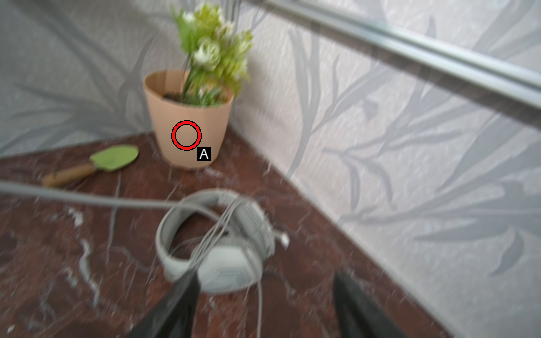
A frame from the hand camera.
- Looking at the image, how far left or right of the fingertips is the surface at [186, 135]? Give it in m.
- left: 0.166m
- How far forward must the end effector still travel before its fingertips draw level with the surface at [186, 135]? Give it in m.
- 0.354m
